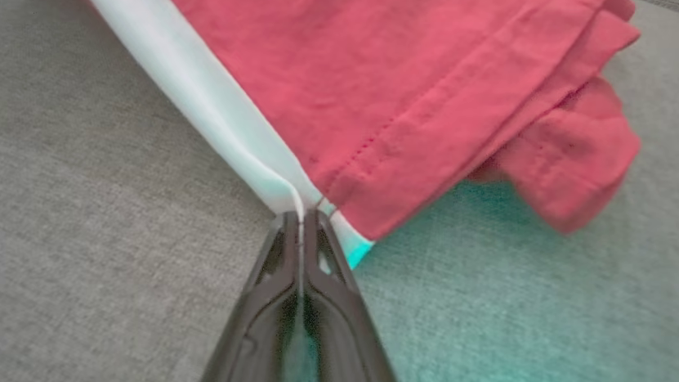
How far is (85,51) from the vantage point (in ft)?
0.437

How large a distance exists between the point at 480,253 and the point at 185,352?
0.073 m

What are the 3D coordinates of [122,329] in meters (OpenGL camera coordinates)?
(-0.046, -0.029, -0.081)

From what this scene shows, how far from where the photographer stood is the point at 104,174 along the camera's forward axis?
0.102 m

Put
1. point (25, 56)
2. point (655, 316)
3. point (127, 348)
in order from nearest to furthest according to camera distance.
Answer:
point (127, 348) → point (655, 316) → point (25, 56)

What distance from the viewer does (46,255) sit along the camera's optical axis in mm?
86

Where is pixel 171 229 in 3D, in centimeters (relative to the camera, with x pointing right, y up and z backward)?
(-4.1, -0.9, -9.5)

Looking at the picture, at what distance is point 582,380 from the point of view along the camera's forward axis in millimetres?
91

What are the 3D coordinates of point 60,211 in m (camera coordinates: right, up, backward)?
(-0.069, -0.005, -0.093)

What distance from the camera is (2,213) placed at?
0.090m

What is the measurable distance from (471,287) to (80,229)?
95 mm

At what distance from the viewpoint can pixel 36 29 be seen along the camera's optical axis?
13.5 cm

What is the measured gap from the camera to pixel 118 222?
0.094 meters

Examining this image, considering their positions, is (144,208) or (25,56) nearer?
(144,208)

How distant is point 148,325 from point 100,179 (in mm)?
43

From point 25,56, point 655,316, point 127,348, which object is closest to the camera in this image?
point 127,348

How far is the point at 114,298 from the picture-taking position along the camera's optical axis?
0.084 metres

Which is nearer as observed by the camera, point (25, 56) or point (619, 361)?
point (619, 361)

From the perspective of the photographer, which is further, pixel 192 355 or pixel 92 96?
pixel 92 96

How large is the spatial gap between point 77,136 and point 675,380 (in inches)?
6.38

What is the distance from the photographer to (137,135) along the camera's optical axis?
112mm

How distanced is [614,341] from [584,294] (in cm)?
1.2
